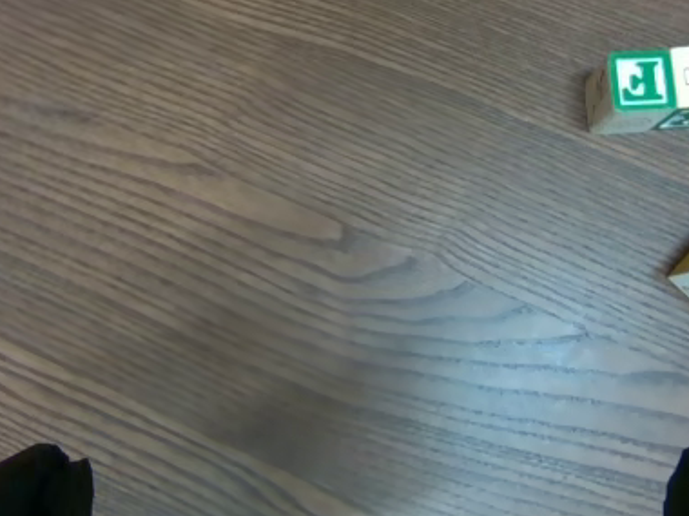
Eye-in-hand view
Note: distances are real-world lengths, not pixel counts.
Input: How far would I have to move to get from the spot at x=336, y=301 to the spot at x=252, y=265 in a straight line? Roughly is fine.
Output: ~2 inches
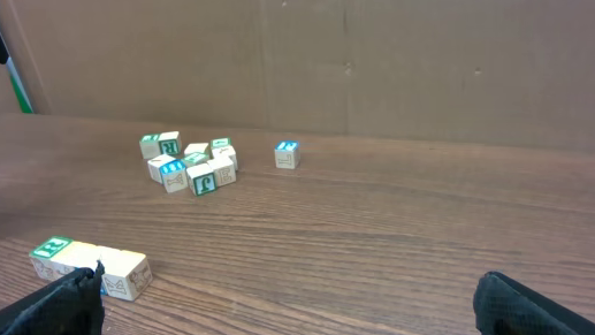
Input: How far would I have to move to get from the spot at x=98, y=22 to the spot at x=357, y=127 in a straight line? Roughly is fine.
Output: ~22 inches
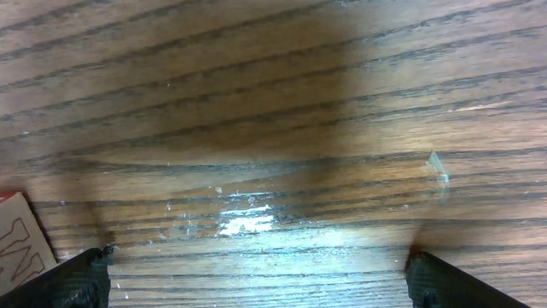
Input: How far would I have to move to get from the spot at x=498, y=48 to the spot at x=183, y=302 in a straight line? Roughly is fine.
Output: ~5 inches
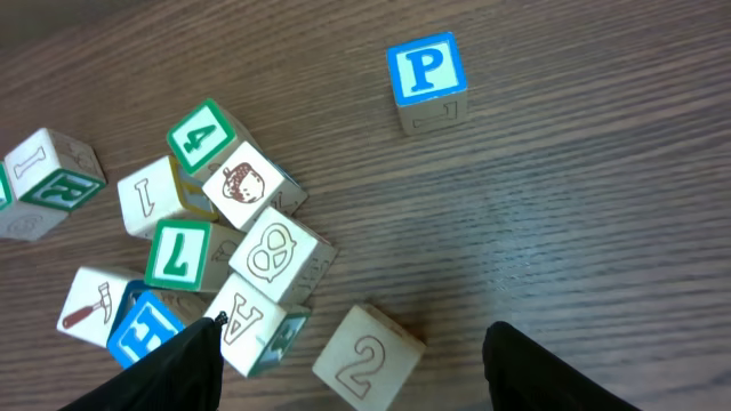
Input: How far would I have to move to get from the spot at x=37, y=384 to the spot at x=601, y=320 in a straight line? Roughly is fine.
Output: ~11 inches
